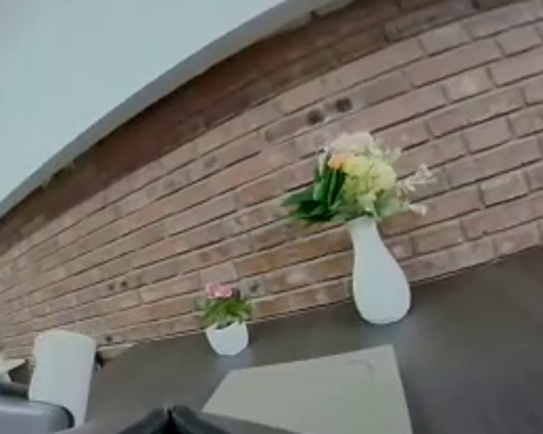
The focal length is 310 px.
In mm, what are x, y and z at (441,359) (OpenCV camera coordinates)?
(244, 187, 411)

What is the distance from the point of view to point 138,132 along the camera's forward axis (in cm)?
86.5

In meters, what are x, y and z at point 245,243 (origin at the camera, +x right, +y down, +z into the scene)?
(-0.066, 0.068, 0.823)

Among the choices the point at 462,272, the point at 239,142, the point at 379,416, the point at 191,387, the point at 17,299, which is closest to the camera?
the point at 379,416

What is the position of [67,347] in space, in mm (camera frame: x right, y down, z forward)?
(-115, 76, 146)

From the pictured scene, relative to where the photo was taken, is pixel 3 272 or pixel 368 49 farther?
pixel 3 272

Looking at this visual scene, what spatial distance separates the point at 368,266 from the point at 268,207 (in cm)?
30.2

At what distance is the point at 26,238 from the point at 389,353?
131.8cm

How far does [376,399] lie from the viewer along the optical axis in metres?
0.300

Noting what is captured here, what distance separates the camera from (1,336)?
115.5 centimetres

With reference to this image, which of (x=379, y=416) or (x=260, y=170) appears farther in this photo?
(x=260, y=170)

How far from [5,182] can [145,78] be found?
691mm

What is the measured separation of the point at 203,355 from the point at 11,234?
1062mm

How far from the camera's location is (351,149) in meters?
0.563

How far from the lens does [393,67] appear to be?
0.712m

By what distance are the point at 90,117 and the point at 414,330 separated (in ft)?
2.946

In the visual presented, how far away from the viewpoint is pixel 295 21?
72.9cm

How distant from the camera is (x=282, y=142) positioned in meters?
0.782

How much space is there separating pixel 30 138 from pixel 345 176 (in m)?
0.952

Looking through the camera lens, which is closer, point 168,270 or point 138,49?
point 138,49

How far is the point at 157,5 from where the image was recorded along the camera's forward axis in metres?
0.684

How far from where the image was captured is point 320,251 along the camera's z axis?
0.782m

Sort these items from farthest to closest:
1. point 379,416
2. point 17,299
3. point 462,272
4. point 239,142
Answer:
point 17,299 > point 239,142 > point 462,272 > point 379,416
